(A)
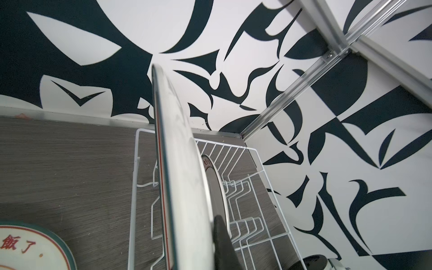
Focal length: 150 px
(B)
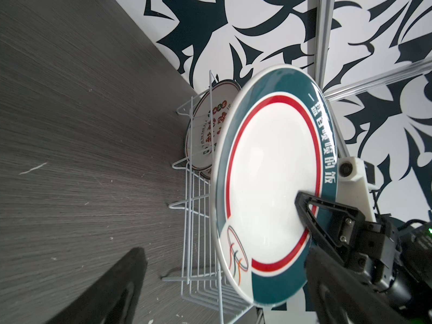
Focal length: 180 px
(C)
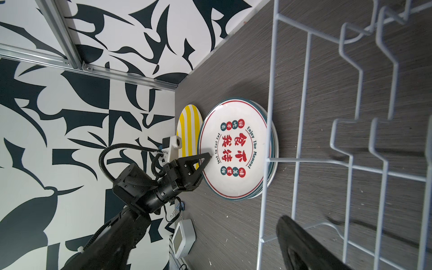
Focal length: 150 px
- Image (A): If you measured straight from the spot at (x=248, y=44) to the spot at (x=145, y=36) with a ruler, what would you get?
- Roughly 9.2 inches
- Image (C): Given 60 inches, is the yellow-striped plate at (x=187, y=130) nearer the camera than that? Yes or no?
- Yes
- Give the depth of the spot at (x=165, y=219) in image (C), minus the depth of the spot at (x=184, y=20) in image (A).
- 19.4 inches
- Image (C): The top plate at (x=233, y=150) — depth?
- Roughly 13.3 inches
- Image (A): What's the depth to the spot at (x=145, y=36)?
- Roughly 11.3 inches
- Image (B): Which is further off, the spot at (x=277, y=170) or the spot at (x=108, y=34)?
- The spot at (x=108, y=34)
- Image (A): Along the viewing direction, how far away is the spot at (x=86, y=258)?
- Roughly 9.2 inches
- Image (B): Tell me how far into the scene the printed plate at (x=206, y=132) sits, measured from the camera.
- Roughly 16.9 inches
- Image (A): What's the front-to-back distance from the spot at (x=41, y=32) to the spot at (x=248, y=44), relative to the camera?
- Roughly 5.0 inches
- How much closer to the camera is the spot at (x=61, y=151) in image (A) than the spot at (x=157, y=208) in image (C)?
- 3.4 inches
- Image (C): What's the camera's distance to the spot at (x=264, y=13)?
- Roughly 12.5 inches
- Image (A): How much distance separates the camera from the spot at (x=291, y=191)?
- Roughly 22.2 inches
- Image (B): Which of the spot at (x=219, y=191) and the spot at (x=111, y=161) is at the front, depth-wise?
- The spot at (x=219, y=191)
